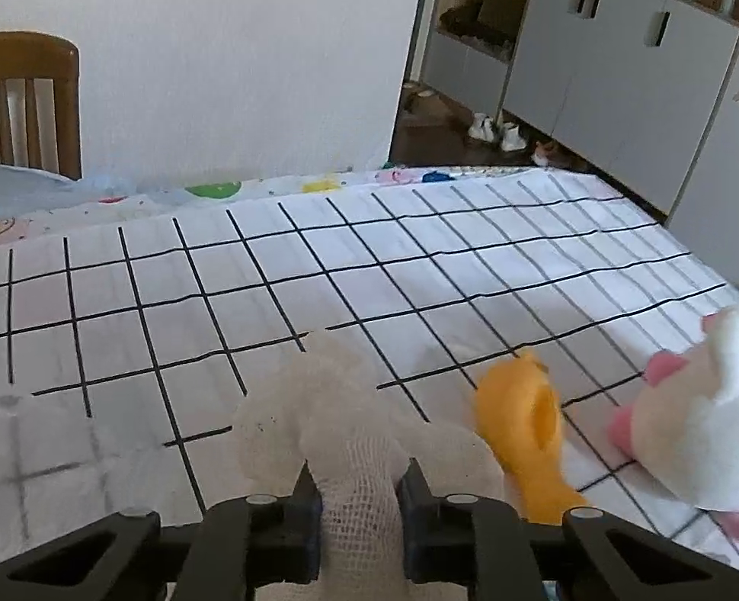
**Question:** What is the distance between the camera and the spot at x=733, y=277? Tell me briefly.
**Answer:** The camera depth at the spot at x=733, y=277 is 1802 mm.

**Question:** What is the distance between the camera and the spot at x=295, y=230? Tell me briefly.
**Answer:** The camera depth at the spot at x=295, y=230 is 390 mm.

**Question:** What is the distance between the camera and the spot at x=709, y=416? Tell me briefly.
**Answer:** The camera depth at the spot at x=709, y=416 is 223 mm.

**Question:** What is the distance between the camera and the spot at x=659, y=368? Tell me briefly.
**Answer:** The camera depth at the spot at x=659, y=368 is 253 mm.

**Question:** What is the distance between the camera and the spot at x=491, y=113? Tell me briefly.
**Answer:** The camera depth at the spot at x=491, y=113 is 2662 mm.

